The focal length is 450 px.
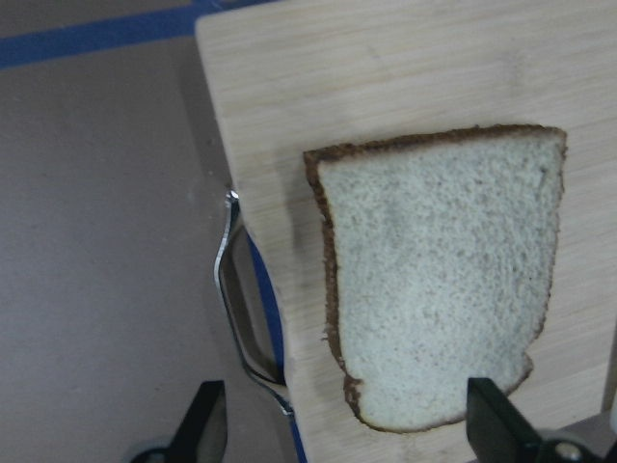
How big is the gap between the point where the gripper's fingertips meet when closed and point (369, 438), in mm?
77

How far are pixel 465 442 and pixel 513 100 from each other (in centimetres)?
17.2

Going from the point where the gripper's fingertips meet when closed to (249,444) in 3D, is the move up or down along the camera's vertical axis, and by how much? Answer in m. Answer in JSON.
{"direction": "down", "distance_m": 0.049}

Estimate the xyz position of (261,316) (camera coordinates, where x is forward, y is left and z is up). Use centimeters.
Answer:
(20.6, 2.2, -3.9)

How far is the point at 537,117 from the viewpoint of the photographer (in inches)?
7.61

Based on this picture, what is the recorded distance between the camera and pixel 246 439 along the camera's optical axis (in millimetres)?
223

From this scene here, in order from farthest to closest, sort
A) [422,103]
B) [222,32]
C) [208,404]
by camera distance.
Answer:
[422,103] → [222,32] → [208,404]

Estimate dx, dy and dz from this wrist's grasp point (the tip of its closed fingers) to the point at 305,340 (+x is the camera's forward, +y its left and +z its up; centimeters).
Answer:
(3.9, 1.4, 0.9)

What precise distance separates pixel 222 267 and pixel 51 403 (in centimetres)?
9.7

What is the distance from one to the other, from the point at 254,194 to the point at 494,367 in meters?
0.136

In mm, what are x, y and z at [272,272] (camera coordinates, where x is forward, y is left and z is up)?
(187, 16, -17)

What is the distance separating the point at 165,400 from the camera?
0.208m

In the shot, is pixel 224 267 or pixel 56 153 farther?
pixel 224 267

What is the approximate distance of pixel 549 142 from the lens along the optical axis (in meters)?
0.183

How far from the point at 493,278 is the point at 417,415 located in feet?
0.236

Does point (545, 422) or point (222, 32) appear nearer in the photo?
point (222, 32)

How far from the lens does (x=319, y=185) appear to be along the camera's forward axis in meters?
0.166

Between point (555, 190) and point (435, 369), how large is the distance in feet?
0.307

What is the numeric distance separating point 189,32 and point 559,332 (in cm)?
22.3

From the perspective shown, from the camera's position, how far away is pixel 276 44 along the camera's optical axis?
0.163m

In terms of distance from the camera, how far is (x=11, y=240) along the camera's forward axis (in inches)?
6.89

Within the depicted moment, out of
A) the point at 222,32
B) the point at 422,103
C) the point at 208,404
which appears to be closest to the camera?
the point at 208,404

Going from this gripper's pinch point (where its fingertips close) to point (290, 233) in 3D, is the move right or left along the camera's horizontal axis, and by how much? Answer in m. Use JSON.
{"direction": "left", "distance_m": 0.020}

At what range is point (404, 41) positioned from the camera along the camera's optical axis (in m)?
0.172

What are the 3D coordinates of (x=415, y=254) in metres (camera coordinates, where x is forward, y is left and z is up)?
(0.184, -0.043, -0.009)

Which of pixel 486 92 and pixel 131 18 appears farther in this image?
pixel 486 92

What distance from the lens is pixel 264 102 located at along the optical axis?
6.59 inches
